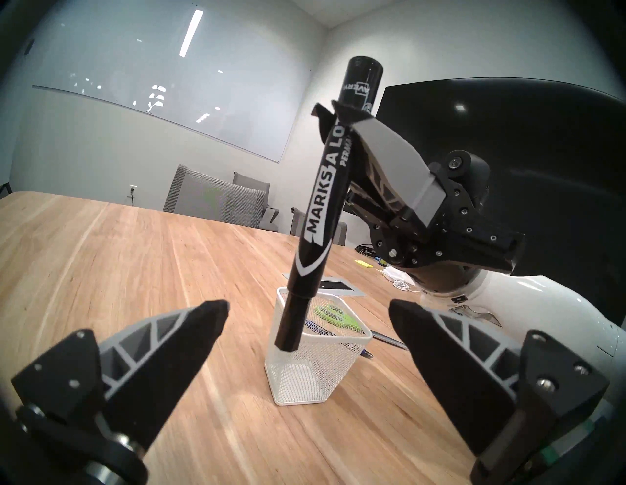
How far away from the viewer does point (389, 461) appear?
0.694 feet

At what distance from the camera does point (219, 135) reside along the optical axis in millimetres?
2382

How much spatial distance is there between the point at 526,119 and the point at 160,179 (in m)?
2.819

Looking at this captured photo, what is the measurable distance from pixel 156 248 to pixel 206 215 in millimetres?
643

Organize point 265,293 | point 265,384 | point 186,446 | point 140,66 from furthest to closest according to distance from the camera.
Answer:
point 140,66
point 265,293
point 265,384
point 186,446

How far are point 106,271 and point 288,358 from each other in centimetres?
36.1

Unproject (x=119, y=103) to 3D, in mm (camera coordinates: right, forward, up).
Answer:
(-1736, 1779, 1245)

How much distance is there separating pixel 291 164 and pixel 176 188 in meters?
1.768

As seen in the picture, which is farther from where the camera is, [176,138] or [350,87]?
[176,138]

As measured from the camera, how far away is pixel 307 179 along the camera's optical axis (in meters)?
2.396

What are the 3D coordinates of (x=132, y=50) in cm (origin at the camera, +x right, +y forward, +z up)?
(-162.7, 165.8, 173.0)

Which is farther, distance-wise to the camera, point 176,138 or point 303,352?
point 176,138

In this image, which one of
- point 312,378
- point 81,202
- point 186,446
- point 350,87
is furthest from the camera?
point 81,202

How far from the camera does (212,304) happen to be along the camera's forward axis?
9.6 cm

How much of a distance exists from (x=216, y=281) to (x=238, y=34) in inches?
110.52

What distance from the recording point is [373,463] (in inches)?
8.17

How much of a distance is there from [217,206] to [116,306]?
0.909 metres

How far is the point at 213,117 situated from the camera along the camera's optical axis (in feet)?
7.527

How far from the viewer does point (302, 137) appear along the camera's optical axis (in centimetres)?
259.3

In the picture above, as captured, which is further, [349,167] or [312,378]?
[312,378]

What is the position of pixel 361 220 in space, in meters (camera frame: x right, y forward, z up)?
(0.375, 1.763, 0.149)

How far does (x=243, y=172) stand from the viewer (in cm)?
265.5

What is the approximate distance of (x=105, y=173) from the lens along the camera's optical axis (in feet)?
6.274
